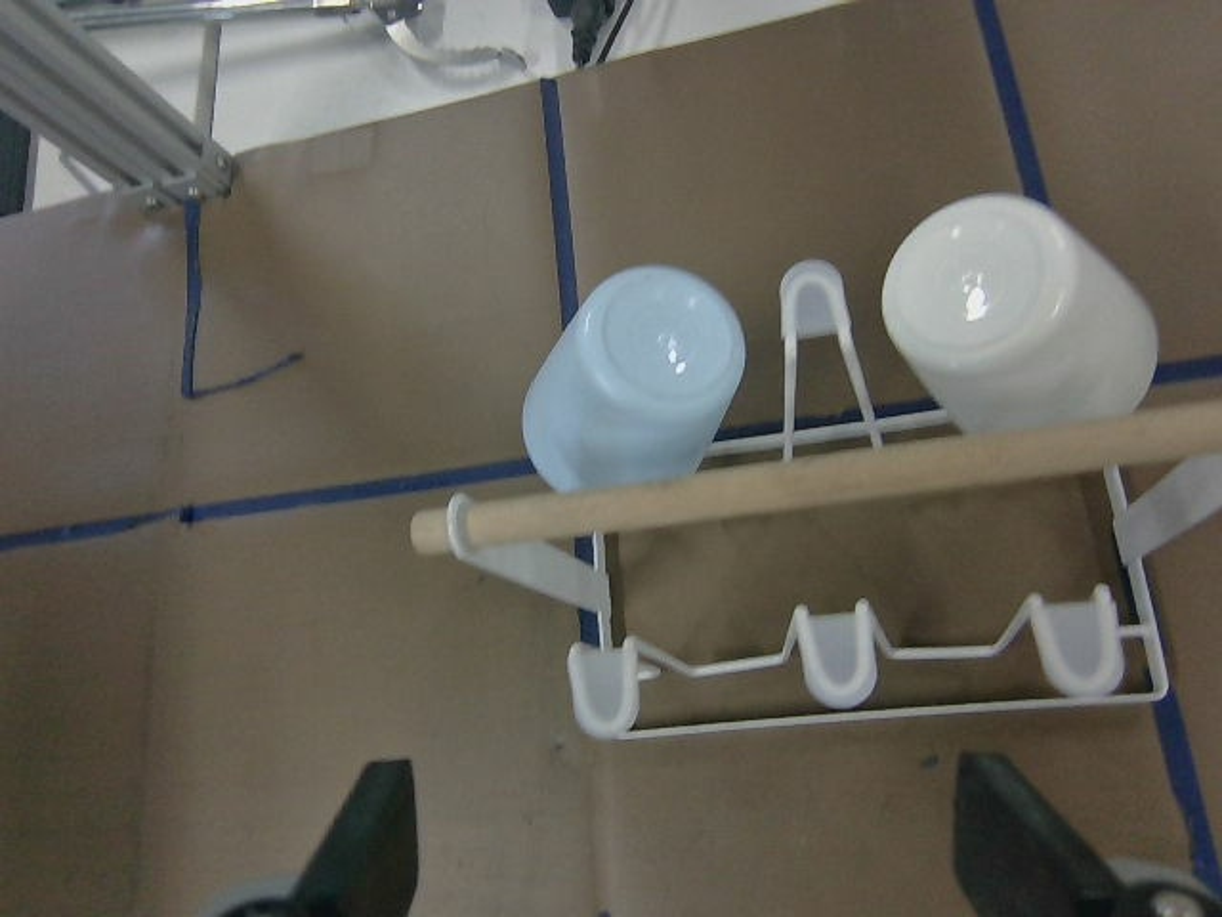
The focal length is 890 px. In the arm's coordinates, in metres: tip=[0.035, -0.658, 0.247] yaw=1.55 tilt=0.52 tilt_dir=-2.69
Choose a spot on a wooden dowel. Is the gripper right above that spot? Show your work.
Wooden dowel: pixel (821, 490)
Spot straight below the gripper: (797, 775)
Offset right in the image ~ 0.028 m
Offset up in the image ~ 0.074 m
Image right, in the arm's axes = (cos(yaw), sin(yaw)) = (cos(1.55), sin(1.55)) = (0.021, 1.000)
Image up, in the arm's axes = (-sin(yaw), cos(yaw)) = (-1.000, 0.021)
Move = offset right * image right + offset up * image up = 0.028 * (0.021, 1.000) + 0.074 * (-1.000, 0.021) = (-0.073, 0.030) m
Goal = tip + move = (0.035, -0.658) + (-0.073, 0.030) = (-0.038, -0.628) m
Distance to move = sqrt((-0.073)**2 + 0.030**2) = 0.079 m
Lined up (within 0.02 m)? 0.079 >= 0.02, so no
